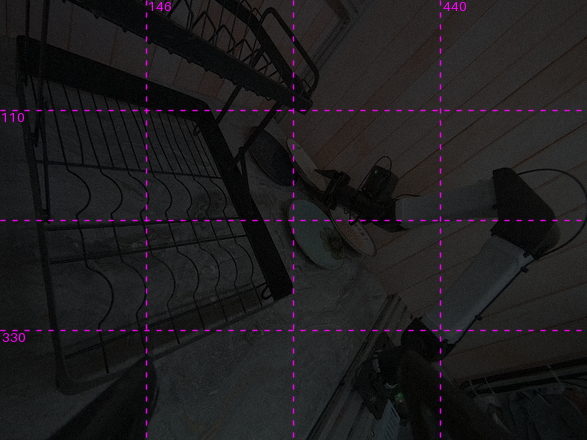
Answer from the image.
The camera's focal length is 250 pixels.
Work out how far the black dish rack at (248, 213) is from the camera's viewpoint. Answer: 44.9 cm
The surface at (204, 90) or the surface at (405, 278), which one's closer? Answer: the surface at (204, 90)
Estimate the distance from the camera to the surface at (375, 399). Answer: 46.8 cm
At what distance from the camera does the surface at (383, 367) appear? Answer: 50.1 cm
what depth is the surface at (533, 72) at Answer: 61.5 cm
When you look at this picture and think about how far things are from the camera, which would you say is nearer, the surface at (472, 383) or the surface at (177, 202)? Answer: the surface at (177, 202)
